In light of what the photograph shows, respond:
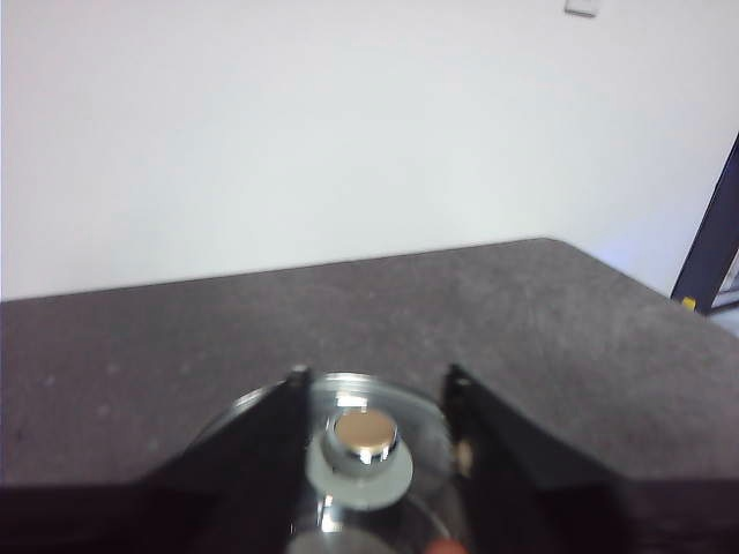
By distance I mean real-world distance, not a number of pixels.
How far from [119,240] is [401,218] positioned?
48.3cm

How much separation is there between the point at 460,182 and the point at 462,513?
72.3cm

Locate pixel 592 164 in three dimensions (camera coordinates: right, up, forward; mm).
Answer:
(475, 252, 1165)

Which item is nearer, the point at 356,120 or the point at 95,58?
the point at 95,58

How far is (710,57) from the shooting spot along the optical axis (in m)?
1.160

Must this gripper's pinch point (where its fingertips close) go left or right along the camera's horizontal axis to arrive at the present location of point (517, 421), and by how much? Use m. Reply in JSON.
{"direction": "right", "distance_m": 0.026}

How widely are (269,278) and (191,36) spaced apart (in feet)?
1.225

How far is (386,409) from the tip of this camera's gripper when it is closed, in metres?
0.316

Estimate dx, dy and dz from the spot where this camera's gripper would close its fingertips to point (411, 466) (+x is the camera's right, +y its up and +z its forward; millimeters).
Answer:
(21, -95, 205)

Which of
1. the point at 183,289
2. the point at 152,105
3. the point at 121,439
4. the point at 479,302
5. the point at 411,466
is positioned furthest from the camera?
the point at 479,302

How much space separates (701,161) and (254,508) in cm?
154.4

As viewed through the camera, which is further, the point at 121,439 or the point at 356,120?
the point at 356,120

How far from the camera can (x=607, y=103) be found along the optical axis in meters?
1.097

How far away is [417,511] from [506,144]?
0.796 meters

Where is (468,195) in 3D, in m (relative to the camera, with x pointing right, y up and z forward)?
(0.180, 0.165, 1.048)

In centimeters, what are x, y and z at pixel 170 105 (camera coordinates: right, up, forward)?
(-28.4, 23.6, 72.0)

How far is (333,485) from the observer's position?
1.062ft

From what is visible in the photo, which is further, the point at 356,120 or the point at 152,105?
the point at 356,120

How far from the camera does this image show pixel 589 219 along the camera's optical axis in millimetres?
1254

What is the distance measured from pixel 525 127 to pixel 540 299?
355mm

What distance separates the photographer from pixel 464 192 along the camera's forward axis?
1041mm

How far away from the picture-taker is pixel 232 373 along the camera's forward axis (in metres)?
0.654

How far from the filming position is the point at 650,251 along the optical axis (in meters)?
1.442

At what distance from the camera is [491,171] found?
1.047 meters

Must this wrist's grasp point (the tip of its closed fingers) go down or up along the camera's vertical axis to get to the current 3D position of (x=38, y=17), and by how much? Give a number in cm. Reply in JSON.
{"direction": "up", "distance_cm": 33.0}

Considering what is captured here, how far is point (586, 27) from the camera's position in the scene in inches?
38.71

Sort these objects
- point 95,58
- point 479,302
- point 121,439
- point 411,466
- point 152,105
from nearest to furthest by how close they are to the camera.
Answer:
point 411,466 < point 121,439 < point 95,58 < point 152,105 < point 479,302
